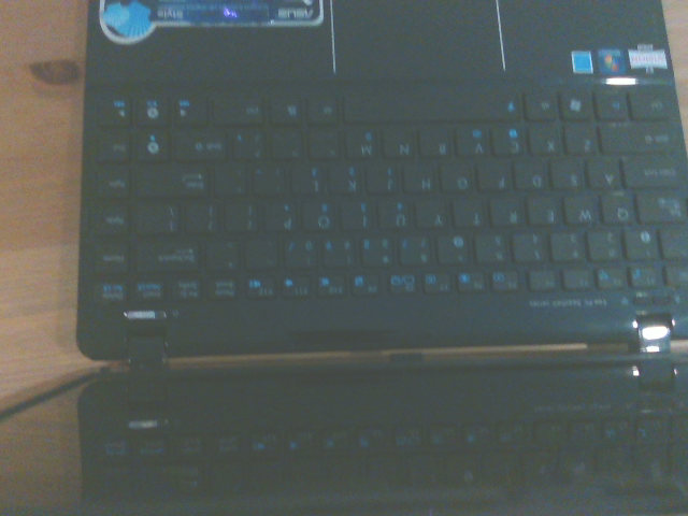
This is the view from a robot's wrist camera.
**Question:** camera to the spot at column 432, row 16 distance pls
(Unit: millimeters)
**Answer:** 332 mm

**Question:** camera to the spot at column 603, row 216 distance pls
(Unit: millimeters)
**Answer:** 323 mm

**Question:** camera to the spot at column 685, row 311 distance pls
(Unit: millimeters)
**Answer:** 319 mm

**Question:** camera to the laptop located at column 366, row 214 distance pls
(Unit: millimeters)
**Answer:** 314 mm

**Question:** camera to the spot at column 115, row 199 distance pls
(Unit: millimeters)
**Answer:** 309 mm

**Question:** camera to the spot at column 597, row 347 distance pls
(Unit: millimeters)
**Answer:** 320 mm

